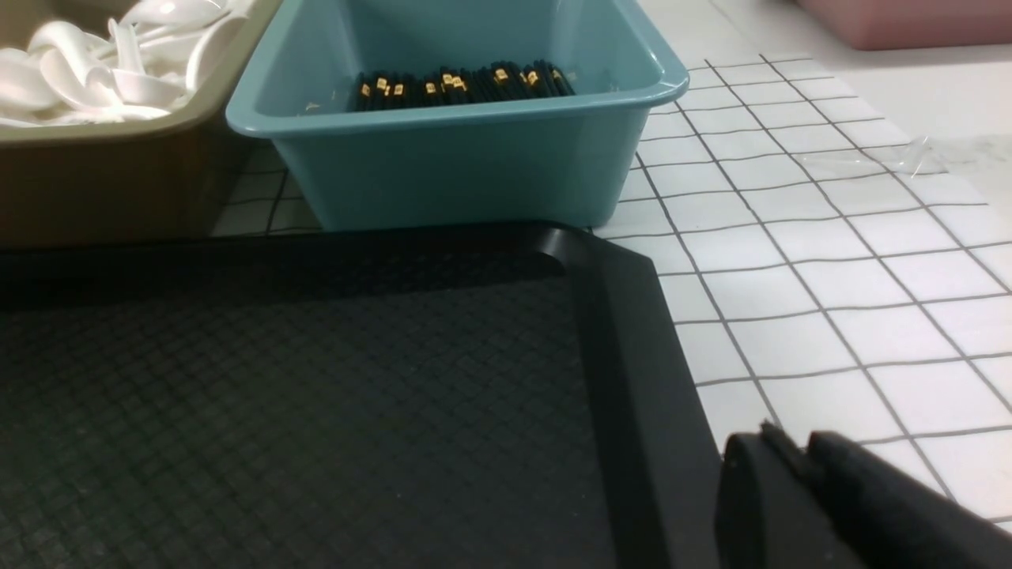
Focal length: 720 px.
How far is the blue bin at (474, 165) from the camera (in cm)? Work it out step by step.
Physical size ≈ 20.7 cm
Edge pixels: (225, 115), (647, 115)
Size in pixels = 647 − 225 = 422 px
Distance from the camera = focal length × physical size / size in pixels = 720 × 20.7 / 422 = 35.3 cm
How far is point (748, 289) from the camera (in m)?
0.39
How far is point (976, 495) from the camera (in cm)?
28.4
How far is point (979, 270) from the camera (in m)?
0.39
